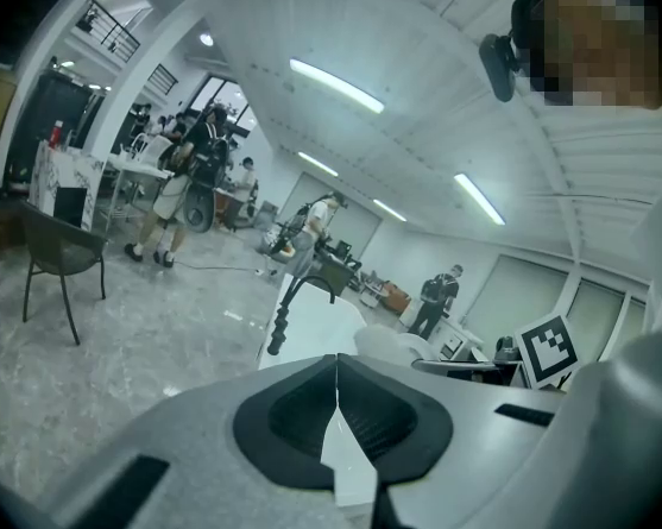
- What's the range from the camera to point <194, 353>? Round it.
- 0.91 meters
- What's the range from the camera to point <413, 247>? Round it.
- 5.16 meters
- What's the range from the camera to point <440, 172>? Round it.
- 2.54 meters
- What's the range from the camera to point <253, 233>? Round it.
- 4.67 meters
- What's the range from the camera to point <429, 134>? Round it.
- 1.92 meters
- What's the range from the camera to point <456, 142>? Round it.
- 1.74 meters
